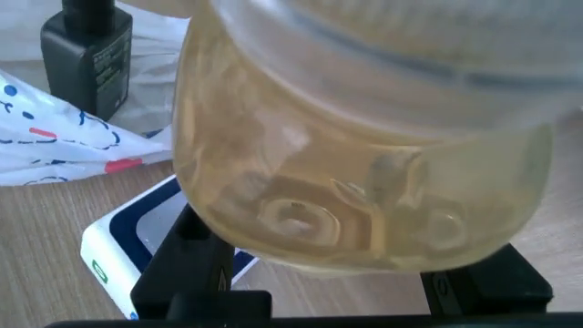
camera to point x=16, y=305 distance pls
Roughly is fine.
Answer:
0.19 m
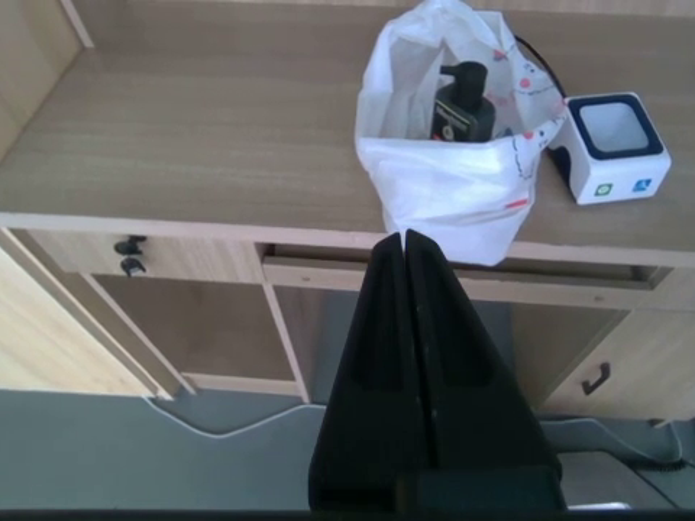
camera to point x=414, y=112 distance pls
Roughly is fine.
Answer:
0.61 m
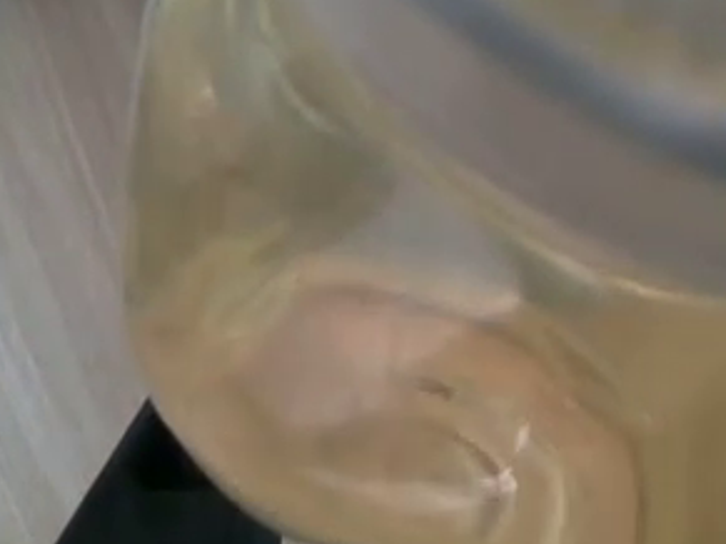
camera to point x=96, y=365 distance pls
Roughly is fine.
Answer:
0.43 m
